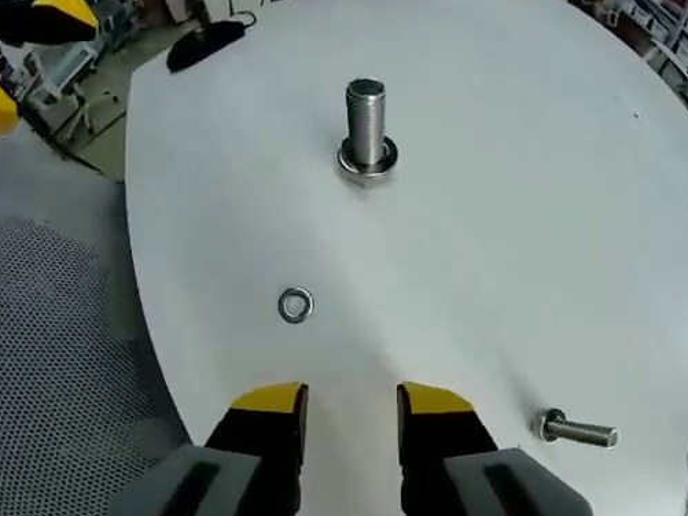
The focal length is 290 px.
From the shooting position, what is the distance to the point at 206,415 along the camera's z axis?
0.14 meters

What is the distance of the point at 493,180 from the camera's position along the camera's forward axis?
176 millimetres

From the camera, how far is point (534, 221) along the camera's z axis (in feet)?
0.54

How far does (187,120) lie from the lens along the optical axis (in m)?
0.23

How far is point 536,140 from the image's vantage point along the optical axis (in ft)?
0.62

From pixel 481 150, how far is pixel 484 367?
0.15 metres

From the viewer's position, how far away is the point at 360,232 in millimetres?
168

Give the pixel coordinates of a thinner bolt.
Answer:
(578, 431)

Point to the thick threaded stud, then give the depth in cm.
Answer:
[363,132], 14.0 cm

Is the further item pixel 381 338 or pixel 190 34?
pixel 190 34

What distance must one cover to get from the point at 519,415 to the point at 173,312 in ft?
0.71

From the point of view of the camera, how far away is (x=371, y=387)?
13.7 centimetres

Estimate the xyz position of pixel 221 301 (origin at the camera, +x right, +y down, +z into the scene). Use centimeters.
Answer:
(-7.2, 2.5, 15.9)

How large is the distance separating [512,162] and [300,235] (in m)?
0.16

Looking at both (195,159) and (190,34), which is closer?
(195,159)

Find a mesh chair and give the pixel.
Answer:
[4,343]

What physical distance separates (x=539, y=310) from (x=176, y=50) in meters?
0.47

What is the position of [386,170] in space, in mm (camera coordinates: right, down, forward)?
(25, -50, 161)

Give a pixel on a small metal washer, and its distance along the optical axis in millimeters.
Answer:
(295,303), 156 millimeters

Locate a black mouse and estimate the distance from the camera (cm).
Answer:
(205, 44), 26.7 cm

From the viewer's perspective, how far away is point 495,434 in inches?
4.77

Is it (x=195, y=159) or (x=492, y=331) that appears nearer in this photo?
(x=492, y=331)
